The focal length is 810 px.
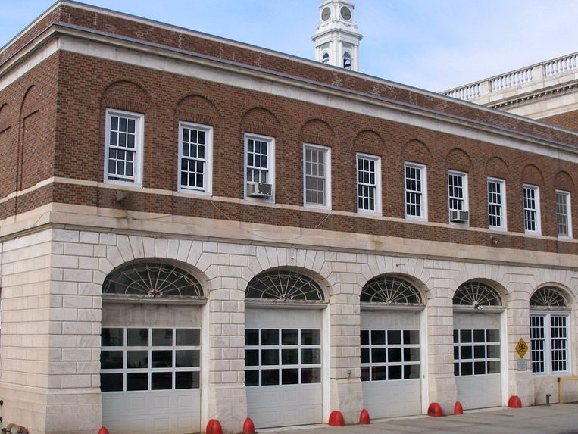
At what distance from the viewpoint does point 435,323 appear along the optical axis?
2508 centimetres

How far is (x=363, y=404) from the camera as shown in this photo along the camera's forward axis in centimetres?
2338

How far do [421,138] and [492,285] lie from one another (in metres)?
5.87

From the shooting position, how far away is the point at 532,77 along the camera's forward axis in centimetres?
3864

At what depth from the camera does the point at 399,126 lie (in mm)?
25367

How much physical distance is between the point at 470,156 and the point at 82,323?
14880 millimetres

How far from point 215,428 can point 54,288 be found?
5149 millimetres

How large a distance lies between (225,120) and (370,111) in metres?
5.46

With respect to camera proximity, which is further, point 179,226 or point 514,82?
point 514,82

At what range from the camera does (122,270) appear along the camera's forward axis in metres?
19.3

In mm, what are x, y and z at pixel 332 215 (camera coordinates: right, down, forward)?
(1238, -43, 23101)

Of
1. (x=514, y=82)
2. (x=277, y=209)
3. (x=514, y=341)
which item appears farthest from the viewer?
(x=514, y=82)

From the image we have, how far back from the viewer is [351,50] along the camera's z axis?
67.1 metres

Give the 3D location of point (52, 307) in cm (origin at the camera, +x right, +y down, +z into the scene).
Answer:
(-517, 197, 1780)

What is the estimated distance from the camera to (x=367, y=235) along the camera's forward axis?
23.8 metres

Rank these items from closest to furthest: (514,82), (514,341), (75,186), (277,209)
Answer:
(75,186)
(277,209)
(514,341)
(514,82)

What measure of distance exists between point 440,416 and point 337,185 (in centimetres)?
777

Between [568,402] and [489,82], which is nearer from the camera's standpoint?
[568,402]

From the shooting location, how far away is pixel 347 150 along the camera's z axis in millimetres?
23921

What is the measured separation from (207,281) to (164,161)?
3.17 meters

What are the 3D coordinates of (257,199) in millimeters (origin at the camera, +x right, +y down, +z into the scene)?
(-827, -464, 21569)

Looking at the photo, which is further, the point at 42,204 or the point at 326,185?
the point at 326,185

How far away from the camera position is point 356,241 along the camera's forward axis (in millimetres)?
23401
